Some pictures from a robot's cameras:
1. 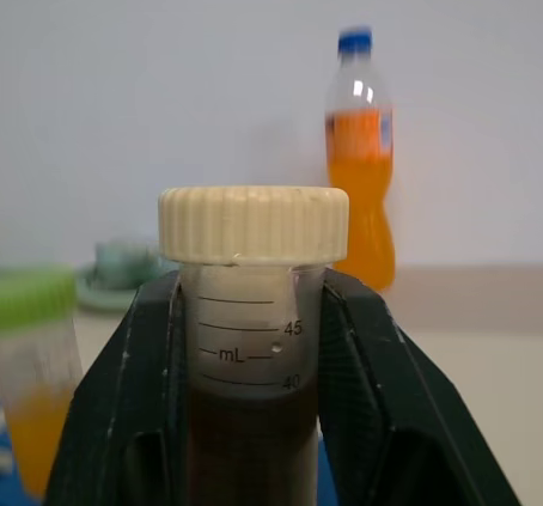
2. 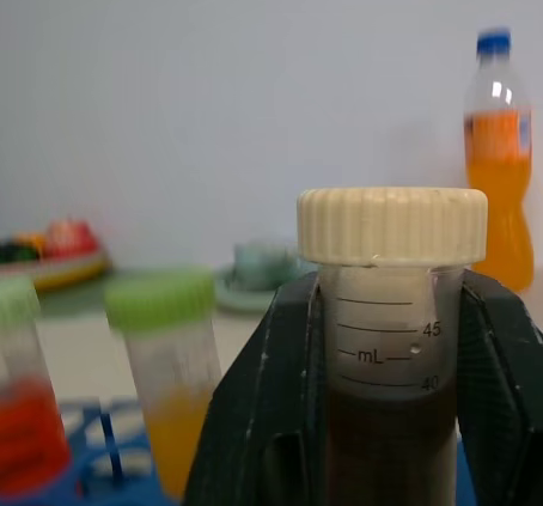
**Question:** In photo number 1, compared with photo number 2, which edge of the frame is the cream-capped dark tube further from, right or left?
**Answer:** Right

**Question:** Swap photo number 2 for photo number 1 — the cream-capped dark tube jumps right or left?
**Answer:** Left

